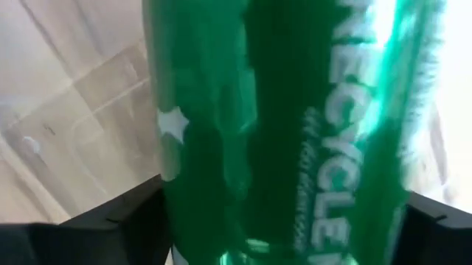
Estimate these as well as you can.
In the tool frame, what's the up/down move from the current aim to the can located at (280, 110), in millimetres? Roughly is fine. up by 41
